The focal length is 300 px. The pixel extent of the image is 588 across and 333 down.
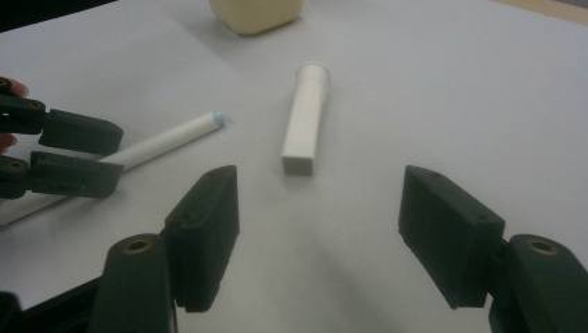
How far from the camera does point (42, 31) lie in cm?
34.4

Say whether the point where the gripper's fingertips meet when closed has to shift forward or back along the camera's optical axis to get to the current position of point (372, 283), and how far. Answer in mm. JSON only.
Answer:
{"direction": "forward", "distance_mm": 28}

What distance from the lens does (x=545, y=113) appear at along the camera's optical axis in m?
0.20

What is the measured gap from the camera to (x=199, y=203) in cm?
7.5

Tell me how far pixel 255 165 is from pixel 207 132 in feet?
0.16

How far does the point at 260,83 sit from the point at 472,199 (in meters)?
0.20

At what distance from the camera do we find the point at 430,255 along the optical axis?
0.08 metres

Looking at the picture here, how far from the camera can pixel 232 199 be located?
93 millimetres

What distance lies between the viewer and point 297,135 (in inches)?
7.01

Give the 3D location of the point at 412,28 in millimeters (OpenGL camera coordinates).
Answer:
(116, 135, -293)

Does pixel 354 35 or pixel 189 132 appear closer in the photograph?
pixel 189 132

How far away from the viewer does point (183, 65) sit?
27.7 centimetres

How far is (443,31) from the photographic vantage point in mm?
287

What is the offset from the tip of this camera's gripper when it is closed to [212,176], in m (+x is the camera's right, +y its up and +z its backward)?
(-0.033, 0.003, 0.021)

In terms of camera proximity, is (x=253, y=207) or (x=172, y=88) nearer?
(x=253, y=207)

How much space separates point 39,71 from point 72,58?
0.101ft

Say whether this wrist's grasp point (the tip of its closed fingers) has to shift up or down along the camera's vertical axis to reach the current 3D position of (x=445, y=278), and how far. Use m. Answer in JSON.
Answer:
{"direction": "down", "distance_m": 0.022}

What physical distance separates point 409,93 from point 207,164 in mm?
158

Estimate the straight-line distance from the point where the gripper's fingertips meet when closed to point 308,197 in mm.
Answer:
63

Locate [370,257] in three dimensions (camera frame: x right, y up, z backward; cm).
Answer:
(3.8, -4.5, -14.9)

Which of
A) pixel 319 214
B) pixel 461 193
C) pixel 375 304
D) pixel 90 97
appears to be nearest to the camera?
pixel 461 193

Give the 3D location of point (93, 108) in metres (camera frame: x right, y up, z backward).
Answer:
(-0.163, 0.047, -0.244)

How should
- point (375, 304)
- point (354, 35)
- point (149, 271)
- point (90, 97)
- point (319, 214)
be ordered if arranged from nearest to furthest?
point (149, 271) < point (375, 304) < point (319, 214) < point (90, 97) < point (354, 35)

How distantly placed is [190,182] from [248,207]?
43 millimetres

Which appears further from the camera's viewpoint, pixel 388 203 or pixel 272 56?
pixel 272 56

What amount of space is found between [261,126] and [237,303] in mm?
120

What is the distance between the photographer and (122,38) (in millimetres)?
323
